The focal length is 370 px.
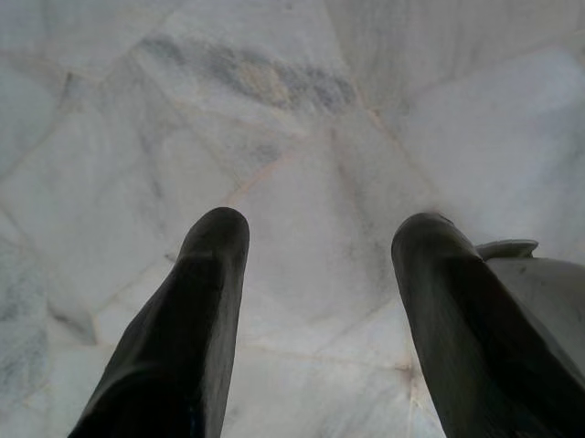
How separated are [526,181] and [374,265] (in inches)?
10.92

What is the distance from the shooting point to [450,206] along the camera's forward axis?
0.605 m

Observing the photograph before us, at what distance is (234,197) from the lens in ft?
2.133

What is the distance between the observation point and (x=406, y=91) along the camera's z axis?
60.3 centimetres

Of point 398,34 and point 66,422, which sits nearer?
point 398,34

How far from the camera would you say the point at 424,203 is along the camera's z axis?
60.9cm

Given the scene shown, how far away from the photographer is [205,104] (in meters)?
0.647

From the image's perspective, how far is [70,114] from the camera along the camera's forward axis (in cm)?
69.0

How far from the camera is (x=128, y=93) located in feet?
2.187

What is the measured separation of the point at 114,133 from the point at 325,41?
409mm

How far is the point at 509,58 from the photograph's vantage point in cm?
58.4

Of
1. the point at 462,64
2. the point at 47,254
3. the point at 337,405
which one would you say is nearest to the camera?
the point at 462,64

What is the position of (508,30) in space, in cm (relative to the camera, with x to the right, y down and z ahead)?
(33.9, -29.7, 58.2)

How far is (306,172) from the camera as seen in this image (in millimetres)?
631

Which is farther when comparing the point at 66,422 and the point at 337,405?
the point at 66,422

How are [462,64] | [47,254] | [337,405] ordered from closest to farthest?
[462,64] → [337,405] → [47,254]

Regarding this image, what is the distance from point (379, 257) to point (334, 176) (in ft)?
0.514

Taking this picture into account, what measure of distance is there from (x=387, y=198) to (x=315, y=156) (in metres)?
0.138

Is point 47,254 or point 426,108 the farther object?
point 47,254

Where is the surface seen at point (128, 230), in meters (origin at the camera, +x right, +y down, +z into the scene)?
(-0.305, 0.023, 0.683)

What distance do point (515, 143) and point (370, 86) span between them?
249 mm

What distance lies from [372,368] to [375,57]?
523mm

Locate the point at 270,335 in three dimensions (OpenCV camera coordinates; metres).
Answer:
(-0.043, 0.208, 0.656)
